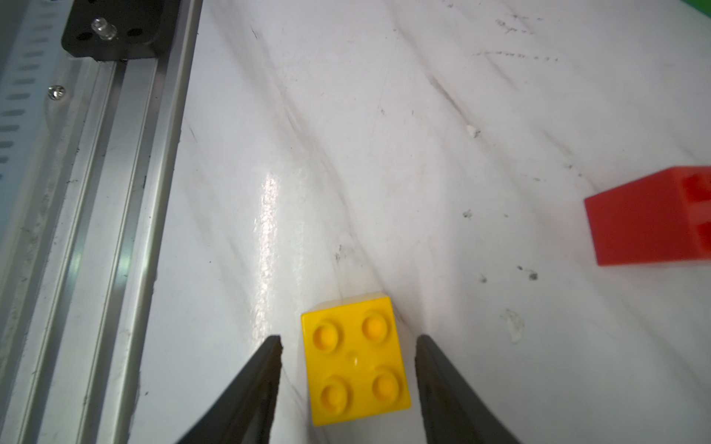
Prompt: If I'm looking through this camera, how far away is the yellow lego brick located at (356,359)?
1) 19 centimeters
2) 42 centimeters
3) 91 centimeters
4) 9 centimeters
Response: 4

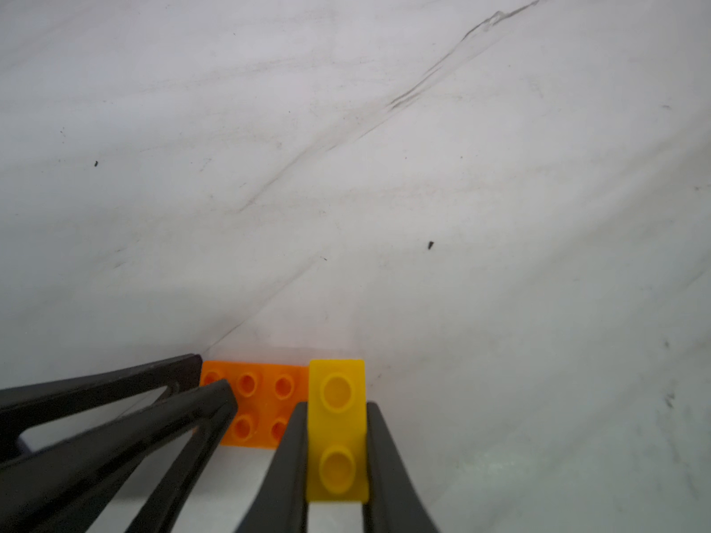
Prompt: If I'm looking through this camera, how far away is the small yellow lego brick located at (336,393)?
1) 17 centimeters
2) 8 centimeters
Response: 2

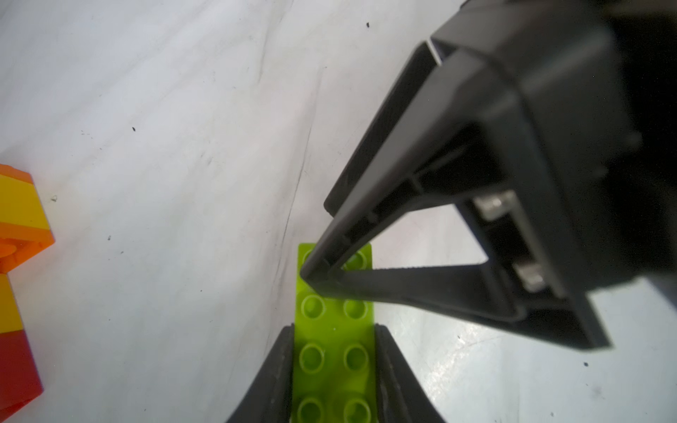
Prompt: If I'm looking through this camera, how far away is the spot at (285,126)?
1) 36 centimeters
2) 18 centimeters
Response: 2

